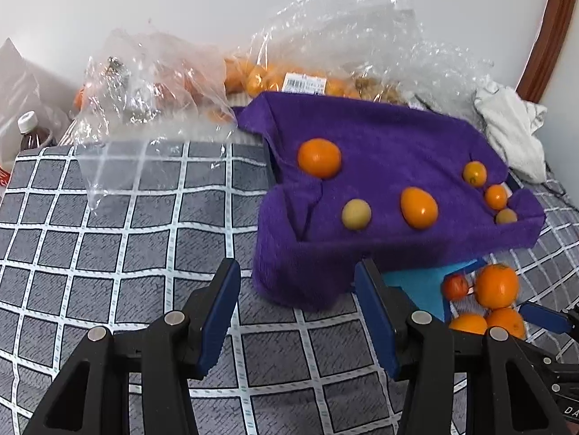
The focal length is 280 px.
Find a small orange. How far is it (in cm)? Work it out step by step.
Position in the image: (318, 155)
Edge pixels: (297, 158), (341, 158)
Span in pixels = 341 − 297 = 44 px
True span ≈ 4.0 cm
Distance from the camera = focal length × true span / span in pixels = 280 × 4.0 / 44 = 25.5 cm
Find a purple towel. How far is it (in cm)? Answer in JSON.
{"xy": [392, 149], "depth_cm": 32.0}
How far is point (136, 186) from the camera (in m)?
0.21
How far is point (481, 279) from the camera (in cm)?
18.9
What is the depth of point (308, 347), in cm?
15.2
